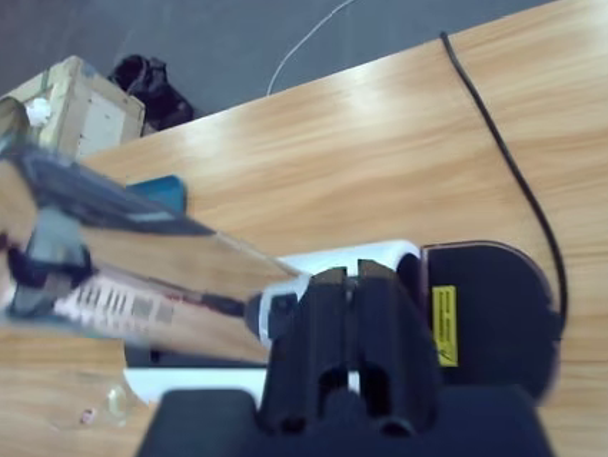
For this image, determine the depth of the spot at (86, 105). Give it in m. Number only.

1.434

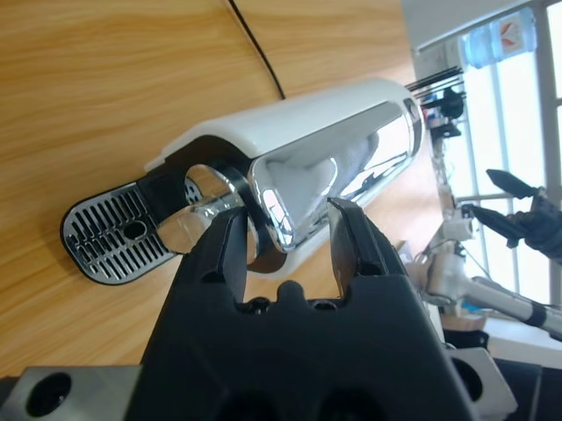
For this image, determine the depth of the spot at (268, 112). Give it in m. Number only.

0.148

